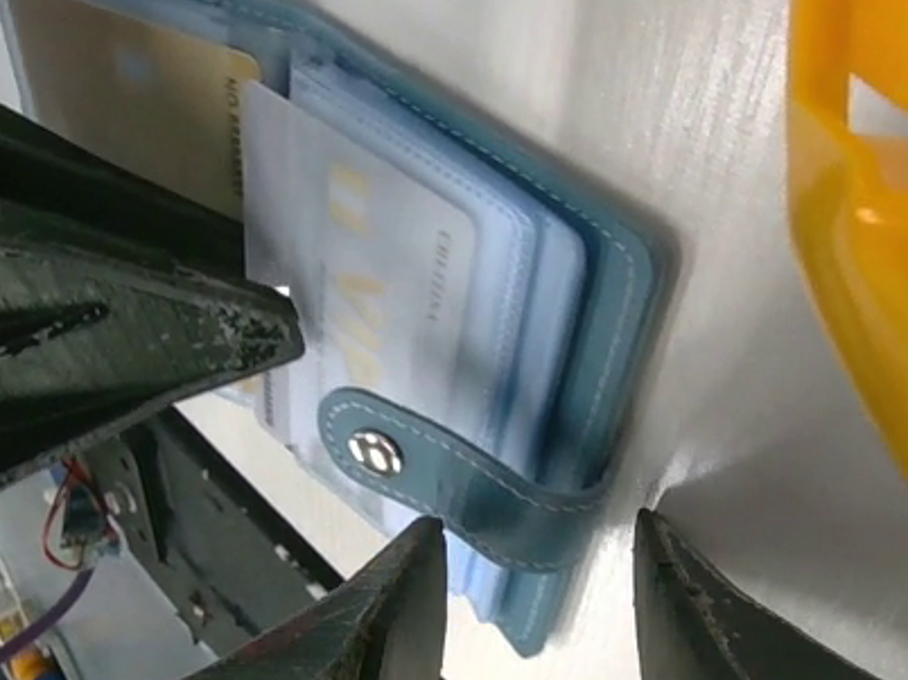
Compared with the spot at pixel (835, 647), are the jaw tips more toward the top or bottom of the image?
Top

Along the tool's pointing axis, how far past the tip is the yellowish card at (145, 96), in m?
Approx. 0.067 meters

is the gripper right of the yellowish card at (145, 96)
Yes

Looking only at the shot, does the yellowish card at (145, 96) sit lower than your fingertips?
No

